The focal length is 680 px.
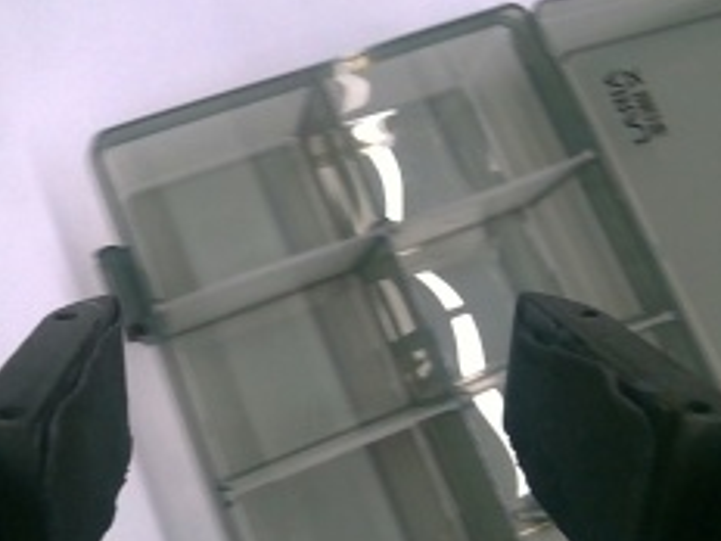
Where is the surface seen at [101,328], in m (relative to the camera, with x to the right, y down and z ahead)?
(-0.034, 0.008, 0.085)

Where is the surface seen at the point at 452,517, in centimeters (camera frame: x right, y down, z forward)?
(2.7, 7.4, 20.5)

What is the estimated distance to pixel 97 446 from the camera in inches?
3.04

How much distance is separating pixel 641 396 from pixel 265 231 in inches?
6.08

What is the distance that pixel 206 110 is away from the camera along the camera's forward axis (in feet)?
0.586

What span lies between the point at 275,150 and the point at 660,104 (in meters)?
0.127

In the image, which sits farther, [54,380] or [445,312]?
[445,312]

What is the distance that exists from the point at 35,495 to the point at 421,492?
0.158 meters

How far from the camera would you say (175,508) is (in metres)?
0.189

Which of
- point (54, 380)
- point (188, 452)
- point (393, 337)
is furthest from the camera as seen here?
point (393, 337)

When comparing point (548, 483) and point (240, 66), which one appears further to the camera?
point (240, 66)

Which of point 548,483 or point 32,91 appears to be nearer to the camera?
point 548,483

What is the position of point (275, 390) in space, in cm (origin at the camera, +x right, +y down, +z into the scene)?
(-2.6, 3.7, 20.3)

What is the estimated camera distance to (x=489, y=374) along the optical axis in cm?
21.7

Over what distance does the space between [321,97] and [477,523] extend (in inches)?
5.07

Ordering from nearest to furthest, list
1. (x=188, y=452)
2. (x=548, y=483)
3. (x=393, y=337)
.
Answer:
(x=548, y=483), (x=188, y=452), (x=393, y=337)

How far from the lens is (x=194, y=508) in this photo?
190 mm

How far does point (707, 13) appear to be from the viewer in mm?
254

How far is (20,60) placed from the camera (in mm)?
211

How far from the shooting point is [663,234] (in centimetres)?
23.3

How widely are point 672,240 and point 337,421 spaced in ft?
0.403

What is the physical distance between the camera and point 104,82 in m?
0.216
